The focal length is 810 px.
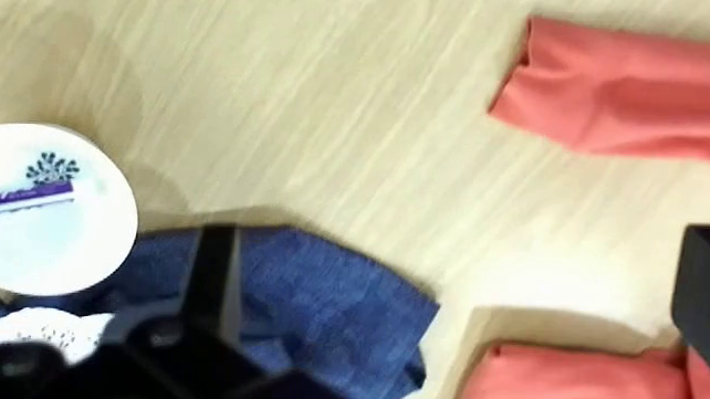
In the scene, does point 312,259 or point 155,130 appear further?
point 312,259

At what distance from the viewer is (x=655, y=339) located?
77.2 cm

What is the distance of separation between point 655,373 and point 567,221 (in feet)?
0.586

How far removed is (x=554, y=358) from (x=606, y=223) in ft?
0.438

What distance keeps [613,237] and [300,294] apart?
0.272 meters

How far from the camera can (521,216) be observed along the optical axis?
2.266 feet

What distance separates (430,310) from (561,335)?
13.0 centimetres

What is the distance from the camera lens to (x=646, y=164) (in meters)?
0.678

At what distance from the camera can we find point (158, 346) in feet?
0.366

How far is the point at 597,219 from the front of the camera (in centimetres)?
70.1

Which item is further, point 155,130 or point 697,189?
point 697,189

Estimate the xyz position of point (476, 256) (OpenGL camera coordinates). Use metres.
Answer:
(0.103, -0.049, -0.709)

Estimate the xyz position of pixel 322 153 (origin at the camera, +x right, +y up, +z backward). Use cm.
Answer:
(-2.7, 3.7, -64.6)

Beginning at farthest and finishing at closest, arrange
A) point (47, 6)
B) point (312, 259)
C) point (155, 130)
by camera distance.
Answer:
point (312, 259)
point (155, 130)
point (47, 6)

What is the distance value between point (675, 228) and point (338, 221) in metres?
0.288

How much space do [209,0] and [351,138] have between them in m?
0.154

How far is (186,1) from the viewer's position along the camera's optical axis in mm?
576

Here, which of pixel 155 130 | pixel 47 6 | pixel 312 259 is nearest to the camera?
pixel 47 6

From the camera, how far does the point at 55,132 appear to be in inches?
22.02

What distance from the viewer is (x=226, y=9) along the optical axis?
581 mm

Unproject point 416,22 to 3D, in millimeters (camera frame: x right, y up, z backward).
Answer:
(45, 131, -598)

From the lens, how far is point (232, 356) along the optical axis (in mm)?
110

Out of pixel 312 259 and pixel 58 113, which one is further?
pixel 312 259
